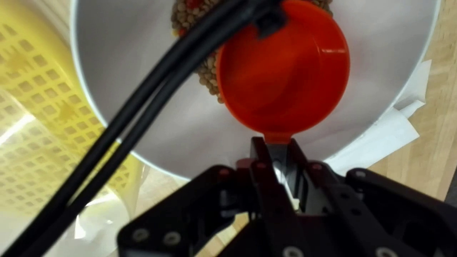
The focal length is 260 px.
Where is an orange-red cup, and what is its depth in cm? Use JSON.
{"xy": [283, 71], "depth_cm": 18.4}
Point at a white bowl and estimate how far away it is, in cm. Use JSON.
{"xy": [195, 138], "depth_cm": 18.2}
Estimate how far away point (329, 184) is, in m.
0.106
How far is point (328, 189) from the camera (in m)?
0.102
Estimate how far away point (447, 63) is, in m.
0.240
